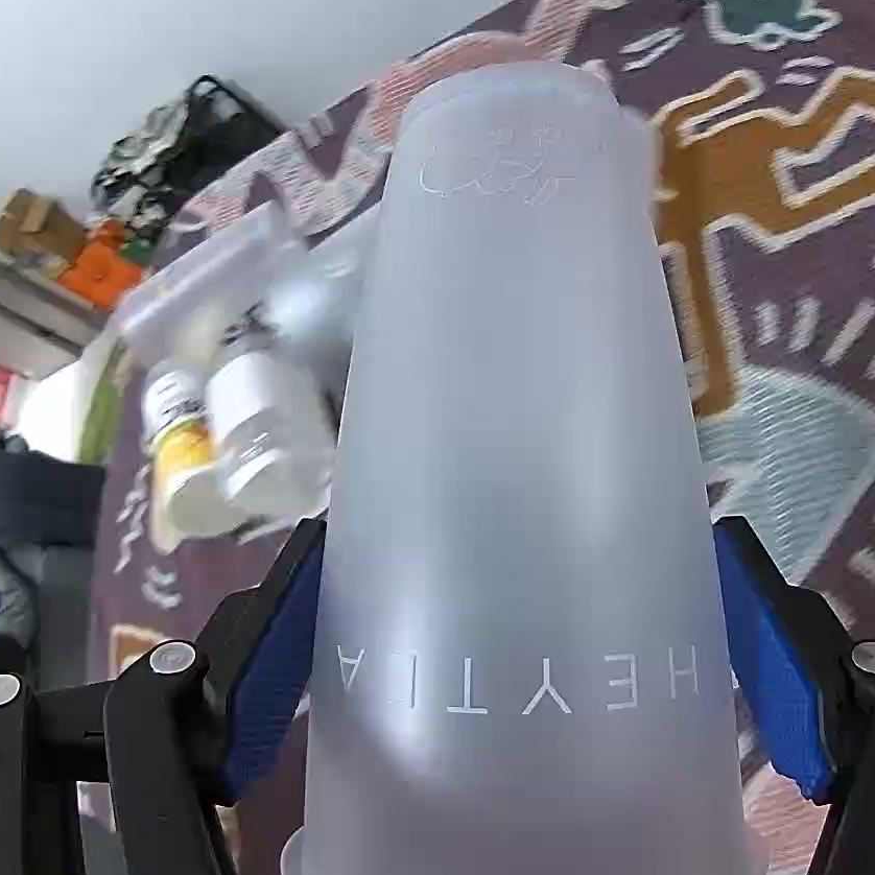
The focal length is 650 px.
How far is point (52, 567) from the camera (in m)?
1.280
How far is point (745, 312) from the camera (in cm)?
28.0
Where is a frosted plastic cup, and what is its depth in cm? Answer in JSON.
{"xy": [522, 774], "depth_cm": 7.0}
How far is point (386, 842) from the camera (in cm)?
6.7
